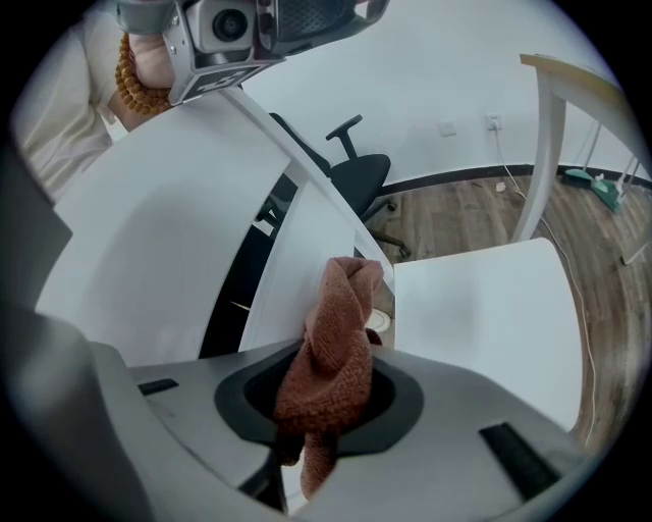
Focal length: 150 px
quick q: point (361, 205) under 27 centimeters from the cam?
Nope.
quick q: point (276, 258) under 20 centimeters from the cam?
Yep.
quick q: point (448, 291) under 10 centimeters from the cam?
Nope.
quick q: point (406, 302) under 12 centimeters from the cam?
Nope.
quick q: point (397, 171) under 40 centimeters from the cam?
Nope.
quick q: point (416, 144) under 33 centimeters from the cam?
Nope.
